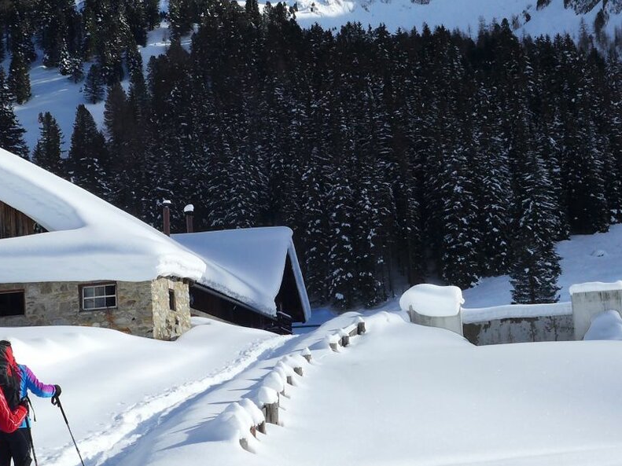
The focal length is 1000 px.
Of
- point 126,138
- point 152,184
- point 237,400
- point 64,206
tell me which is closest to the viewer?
point 237,400

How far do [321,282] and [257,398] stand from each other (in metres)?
42.5

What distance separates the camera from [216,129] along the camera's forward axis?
67387 mm

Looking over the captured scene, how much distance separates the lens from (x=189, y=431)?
7799mm

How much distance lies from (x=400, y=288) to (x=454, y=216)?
224 inches

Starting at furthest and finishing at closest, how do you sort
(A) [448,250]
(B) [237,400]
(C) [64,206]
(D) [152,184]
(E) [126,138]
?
(E) [126,138], (D) [152,184], (A) [448,250], (C) [64,206], (B) [237,400]

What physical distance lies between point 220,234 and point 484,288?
20.4 meters

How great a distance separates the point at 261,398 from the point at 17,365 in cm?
225

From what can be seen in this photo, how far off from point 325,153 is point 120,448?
50834mm

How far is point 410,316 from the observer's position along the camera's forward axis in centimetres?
1791

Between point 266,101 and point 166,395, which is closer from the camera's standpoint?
point 166,395

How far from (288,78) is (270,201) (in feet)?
52.2

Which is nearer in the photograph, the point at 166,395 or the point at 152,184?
the point at 166,395

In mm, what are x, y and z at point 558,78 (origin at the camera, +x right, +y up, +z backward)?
(18222, 11473, -76417)

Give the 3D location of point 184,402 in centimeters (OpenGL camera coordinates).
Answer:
(-148, -199, -1166)

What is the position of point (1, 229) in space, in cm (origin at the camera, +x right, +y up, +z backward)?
(-627, 8, -1989)

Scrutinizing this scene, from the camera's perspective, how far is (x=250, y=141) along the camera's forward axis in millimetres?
65614

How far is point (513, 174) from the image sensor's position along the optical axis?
5898 cm

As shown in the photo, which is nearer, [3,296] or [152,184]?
[3,296]

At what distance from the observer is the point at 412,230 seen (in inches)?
2139

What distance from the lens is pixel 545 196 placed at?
2109 inches

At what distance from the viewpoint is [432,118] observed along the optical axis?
6205 cm

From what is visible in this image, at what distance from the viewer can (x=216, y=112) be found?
73174 millimetres
